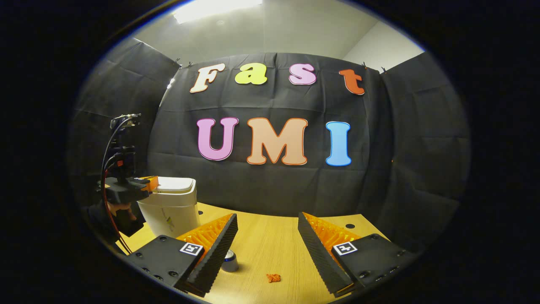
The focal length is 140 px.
(1) Please verify whether the lens is less than 60 inches from the point at (321, 180).
Solution: Yes
(2) How far does the point at (213, 80) lie from the point of view of this shot?
Solution: 36.3 inches
(3) Would you say the point at (360, 198) lies more than 20 inches from where the camera is?
Solution: Yes
(4) Is the point at (278, 61) nearer than 17 inches to the camera or not?
Solution: No
(5) What depth would a depth sensor at the camera report for the point at (275, 123)?
Solution: 33.3 inches
(6) how far the point at (213, 80) from the point at (321, 180)
Solution: 48.7 inches
